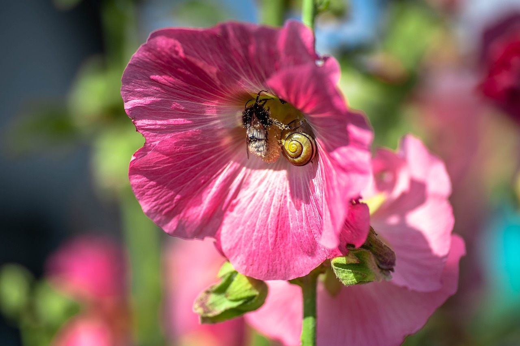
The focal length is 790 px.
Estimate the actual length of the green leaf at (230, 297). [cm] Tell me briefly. I'd say 2.7 cm.
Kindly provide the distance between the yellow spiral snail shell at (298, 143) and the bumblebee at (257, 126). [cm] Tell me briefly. They're about 2.2 cm apart.
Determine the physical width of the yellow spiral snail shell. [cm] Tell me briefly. I'd say 1.6 cm.
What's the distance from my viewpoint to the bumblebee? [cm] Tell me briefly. Depth: 28.9 cm.
